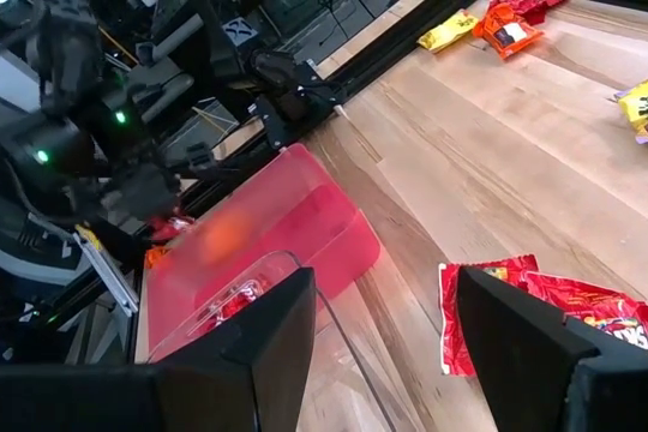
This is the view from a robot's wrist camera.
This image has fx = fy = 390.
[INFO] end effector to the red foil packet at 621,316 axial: 11cm
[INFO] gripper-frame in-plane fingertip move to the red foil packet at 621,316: 15cm to the right; 9cm down
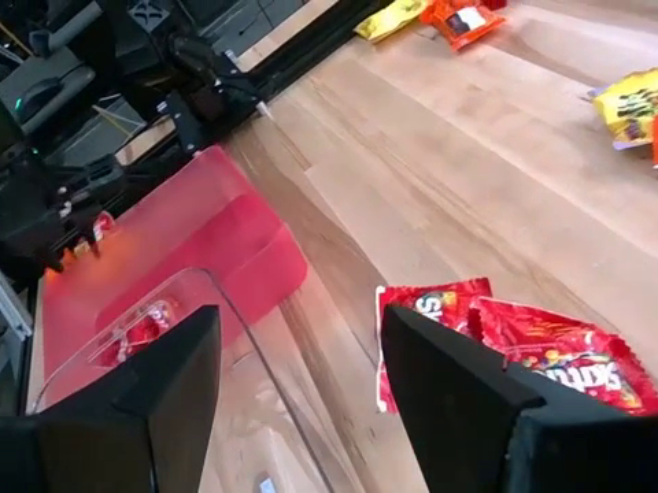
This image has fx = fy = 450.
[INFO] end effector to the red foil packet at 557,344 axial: 11cm
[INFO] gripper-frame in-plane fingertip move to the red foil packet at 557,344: 15cm to the right; 8cm down
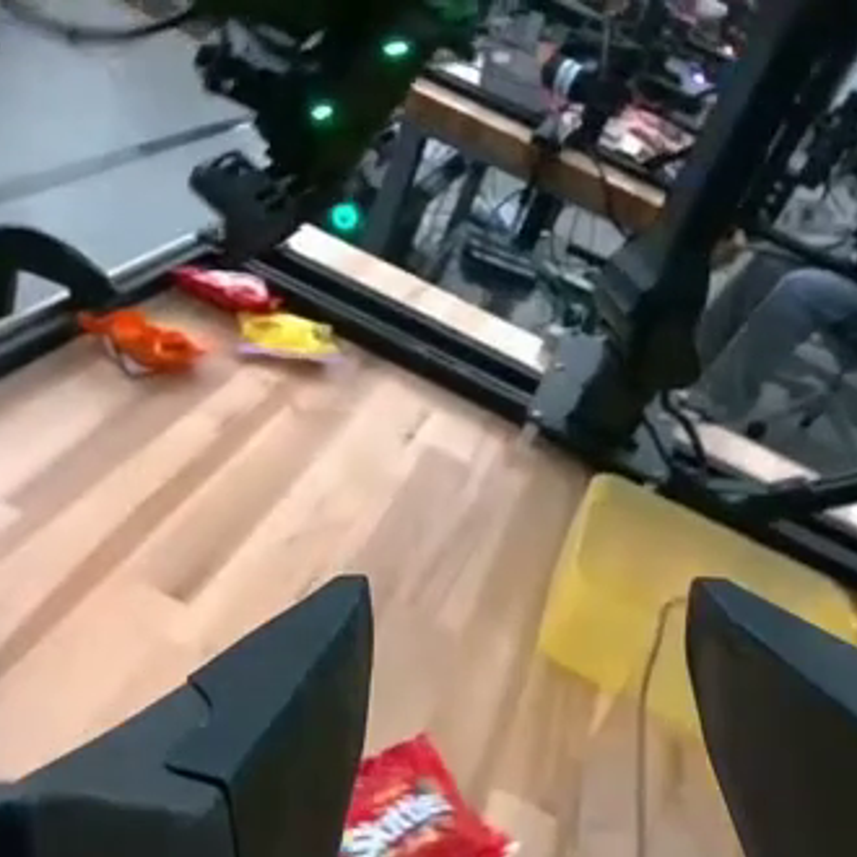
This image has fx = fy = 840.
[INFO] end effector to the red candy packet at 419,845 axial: 17cm
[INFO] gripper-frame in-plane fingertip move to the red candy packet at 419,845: 3cm to the left; 20cm down
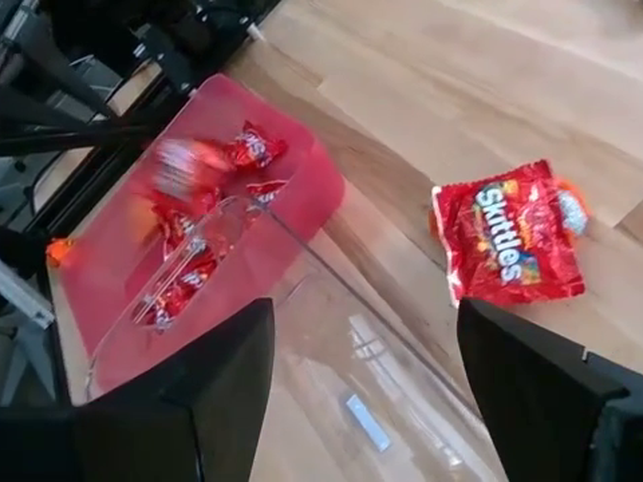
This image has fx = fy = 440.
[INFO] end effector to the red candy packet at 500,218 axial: 15cm
